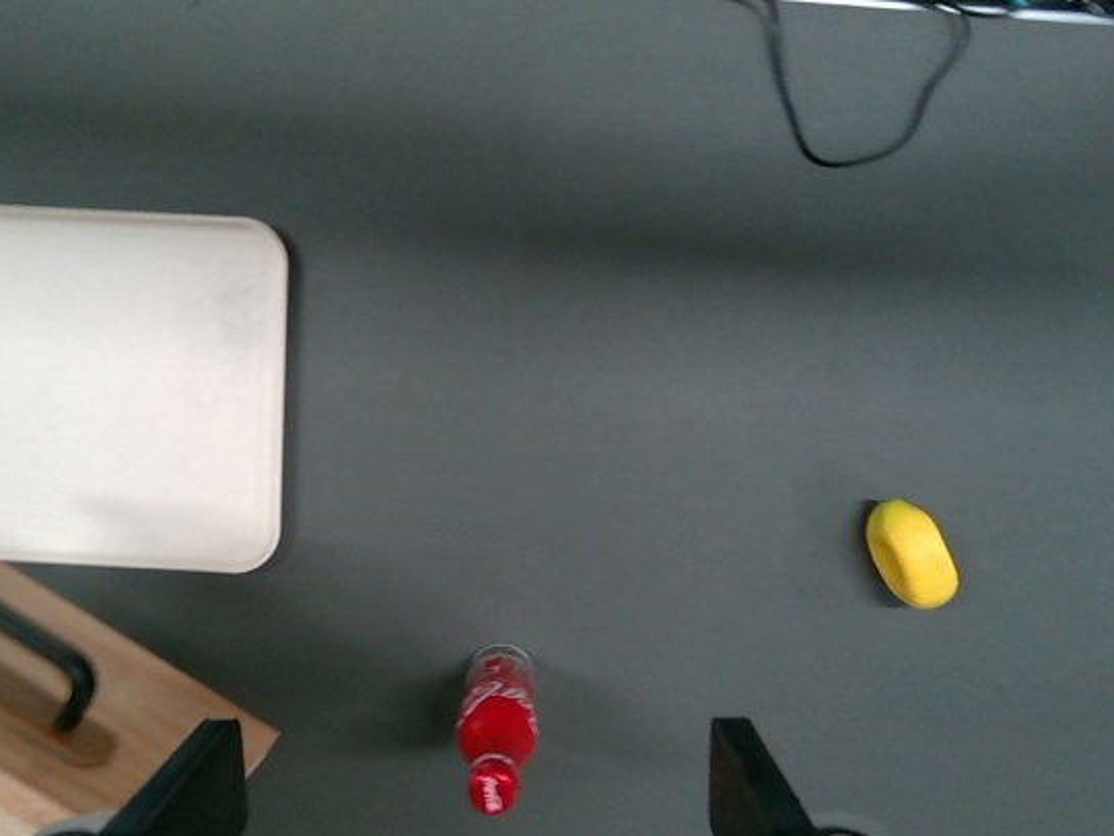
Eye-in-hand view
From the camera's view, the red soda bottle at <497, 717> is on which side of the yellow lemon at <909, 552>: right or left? left
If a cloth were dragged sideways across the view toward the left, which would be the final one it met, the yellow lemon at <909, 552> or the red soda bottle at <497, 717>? the red soda bottle
